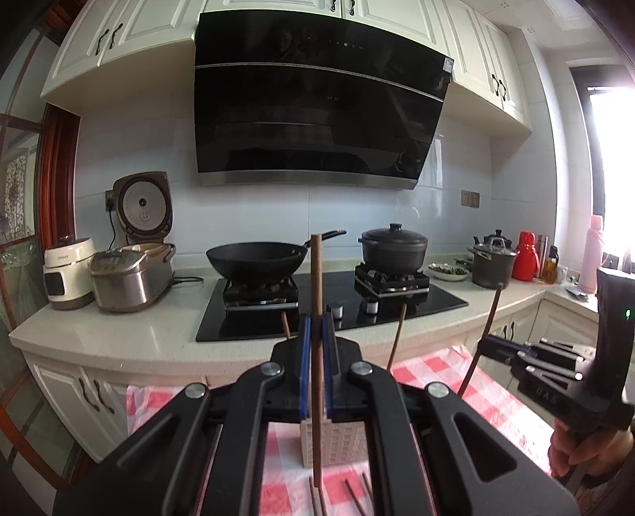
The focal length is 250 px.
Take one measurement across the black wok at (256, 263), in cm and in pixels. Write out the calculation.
True size ~ 25.1 cm
Edges: (212, 265), (301, 262)
Size in pixels = sqrt((301 - 212)**2 + (265 - 262)**2) = 89 px
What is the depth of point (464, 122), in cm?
106.9
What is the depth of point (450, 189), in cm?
118.5
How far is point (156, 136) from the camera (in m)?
0.775
